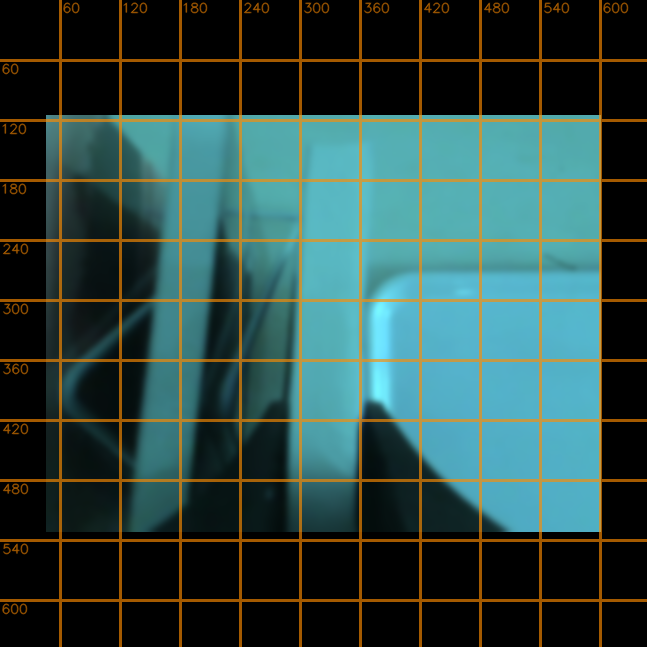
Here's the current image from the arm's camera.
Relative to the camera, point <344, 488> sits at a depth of 8.3 cm.
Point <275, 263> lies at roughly 30.7 cm from the camera.
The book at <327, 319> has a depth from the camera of 8.8 cm.
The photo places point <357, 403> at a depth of 8.7 cm.
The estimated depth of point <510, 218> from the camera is 31.3 cm.
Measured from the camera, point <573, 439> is 30.2 cm away.
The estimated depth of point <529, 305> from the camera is 30.5 cm.
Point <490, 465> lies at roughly 30.1 cm from the camera.
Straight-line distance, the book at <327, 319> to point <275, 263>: 22.4 cm.
